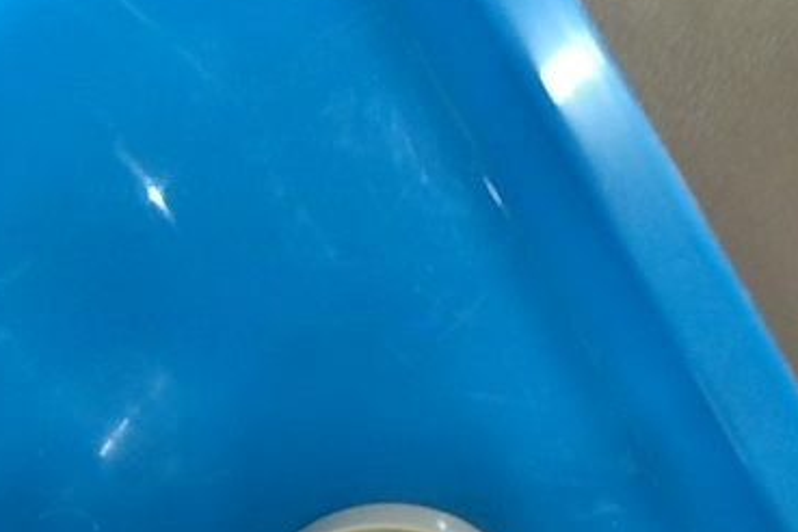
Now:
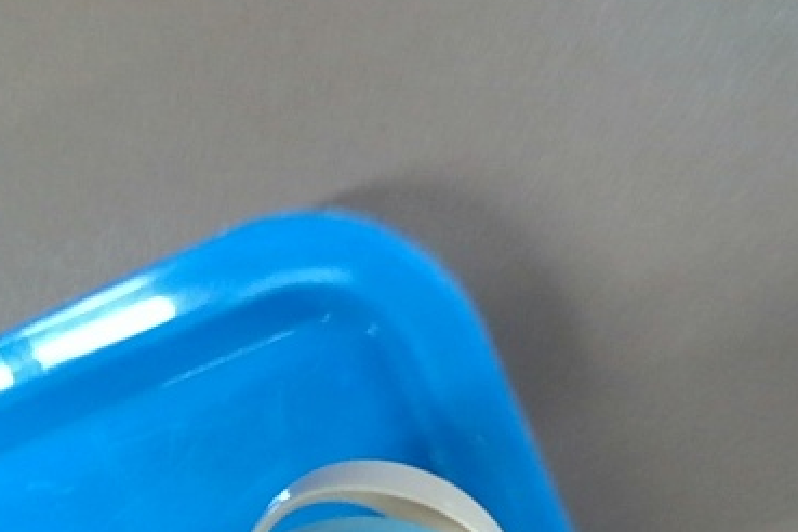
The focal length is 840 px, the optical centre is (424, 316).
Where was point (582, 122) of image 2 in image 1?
out of view
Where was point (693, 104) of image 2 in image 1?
out of view
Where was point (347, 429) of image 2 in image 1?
out of view
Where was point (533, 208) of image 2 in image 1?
out of view
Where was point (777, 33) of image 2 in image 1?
out of view
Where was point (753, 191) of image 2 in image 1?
out of view
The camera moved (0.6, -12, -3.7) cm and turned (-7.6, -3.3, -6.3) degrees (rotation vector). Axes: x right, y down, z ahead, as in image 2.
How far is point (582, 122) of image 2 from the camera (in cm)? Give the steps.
In image 1: out of view, so can't triangulate
Depth ≈ 18.4 cm
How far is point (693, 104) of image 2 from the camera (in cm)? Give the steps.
In image 1: out of view, so can't triangulate
Depth ≈ 18.1 cm
